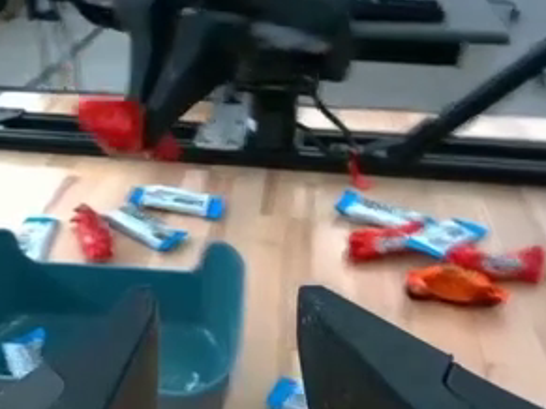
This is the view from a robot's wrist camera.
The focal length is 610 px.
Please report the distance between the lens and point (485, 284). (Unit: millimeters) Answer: 503 millimeters
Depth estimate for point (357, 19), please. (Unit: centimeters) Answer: 98.1 centimeters
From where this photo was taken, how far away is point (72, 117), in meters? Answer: 0.745 meters
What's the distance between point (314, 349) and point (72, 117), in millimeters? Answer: 711 millimeters
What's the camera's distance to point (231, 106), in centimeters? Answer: 76.6 centimeters
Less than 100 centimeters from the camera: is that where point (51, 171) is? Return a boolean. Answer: true
